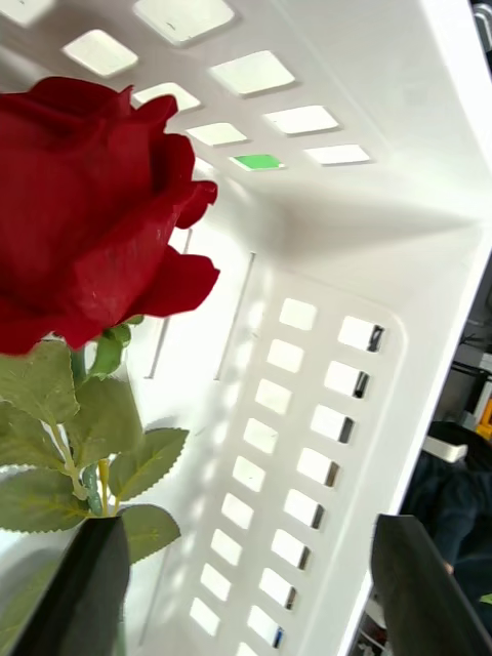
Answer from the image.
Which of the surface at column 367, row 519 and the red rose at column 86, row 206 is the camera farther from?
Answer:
The surface at column 367, row 519
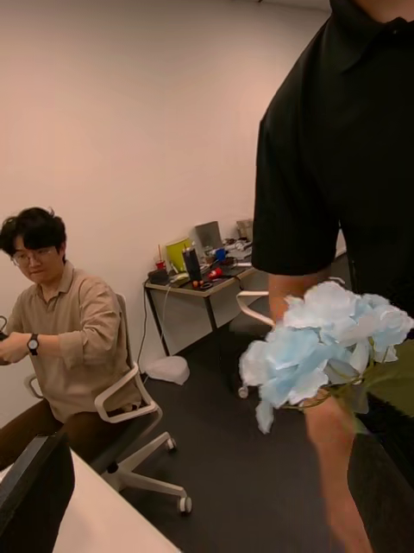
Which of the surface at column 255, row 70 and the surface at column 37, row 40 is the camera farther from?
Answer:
The surface at column 255, row 70
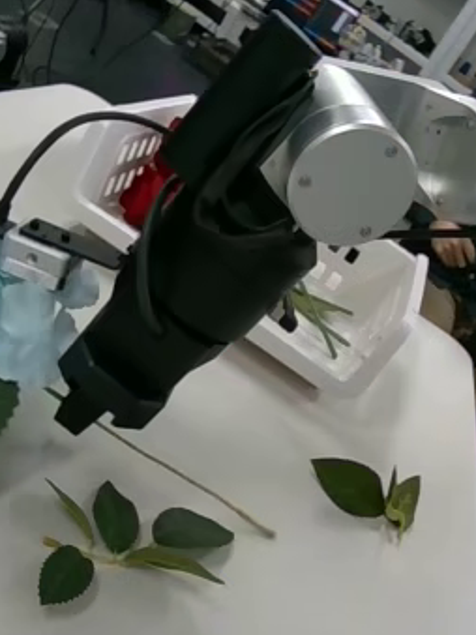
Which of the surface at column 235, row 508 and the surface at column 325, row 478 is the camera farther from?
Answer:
The surface at column 325, row 478
